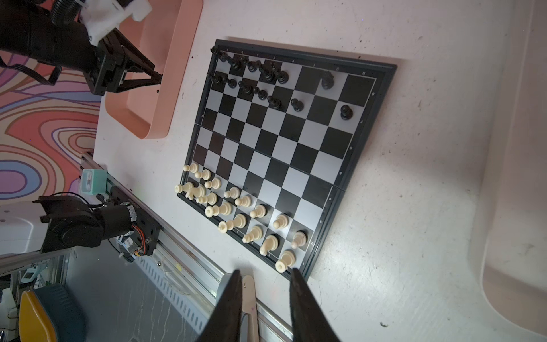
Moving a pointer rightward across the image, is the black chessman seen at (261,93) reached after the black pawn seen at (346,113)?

No

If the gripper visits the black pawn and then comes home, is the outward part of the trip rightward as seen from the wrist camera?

Yes

